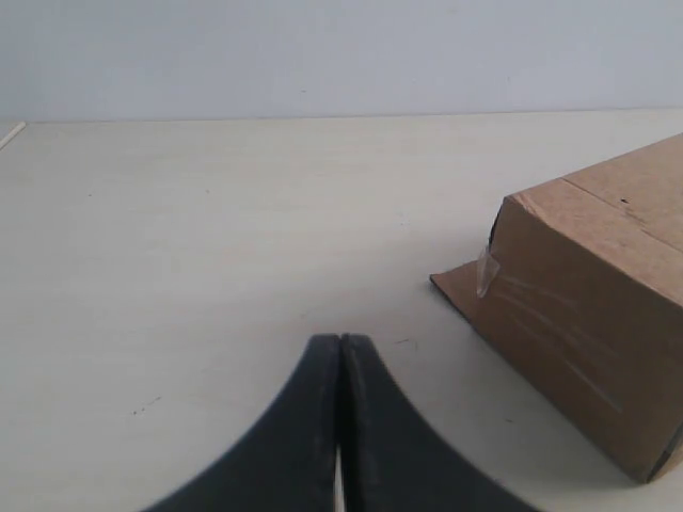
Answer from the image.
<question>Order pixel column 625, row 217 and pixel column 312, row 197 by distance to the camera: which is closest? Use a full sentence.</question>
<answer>In this photo, of pixel column 625, row 217 and pixel column 312, row 197, the one closer to the camera is pixel column 625, row 217.</answer>
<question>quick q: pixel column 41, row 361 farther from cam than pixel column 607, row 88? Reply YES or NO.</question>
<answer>NO</answer>
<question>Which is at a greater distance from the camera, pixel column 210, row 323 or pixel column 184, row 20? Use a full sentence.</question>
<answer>From the camera's viewpoint, the farther of pixel column 210, row 323 and pixel column 184, row 20 is pixel column 184, row 20.</answer>
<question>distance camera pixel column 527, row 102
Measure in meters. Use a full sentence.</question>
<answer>Along the camera's viewing axis, pixel column 527, row 102 is 0.675 metres out.</answer>
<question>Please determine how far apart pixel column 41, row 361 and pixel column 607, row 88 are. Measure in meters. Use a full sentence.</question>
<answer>Measured in 3D, the distance from pixel column 41, row 361 to pixel column 607, row 88 is 0.679 metres.</answer>
